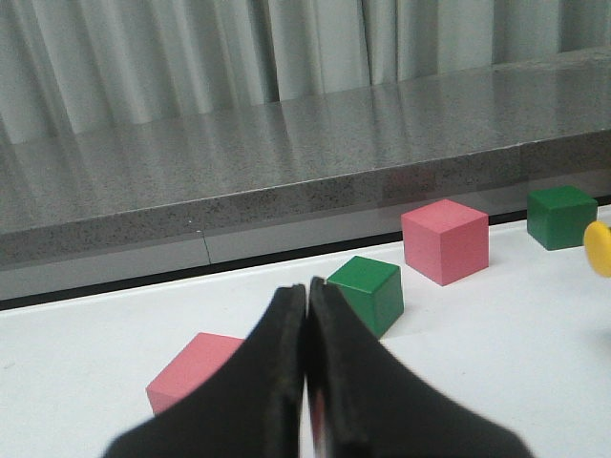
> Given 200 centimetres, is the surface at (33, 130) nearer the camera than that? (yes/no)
yes
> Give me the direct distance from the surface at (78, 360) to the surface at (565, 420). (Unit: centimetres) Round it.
~41 centimetres
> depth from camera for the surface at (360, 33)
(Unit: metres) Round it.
~1.09 metres
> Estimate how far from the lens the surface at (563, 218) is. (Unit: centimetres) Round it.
~48 centimetres
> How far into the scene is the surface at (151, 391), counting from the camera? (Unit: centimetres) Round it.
~31 centimetres
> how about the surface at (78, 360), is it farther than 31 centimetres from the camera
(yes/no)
yes
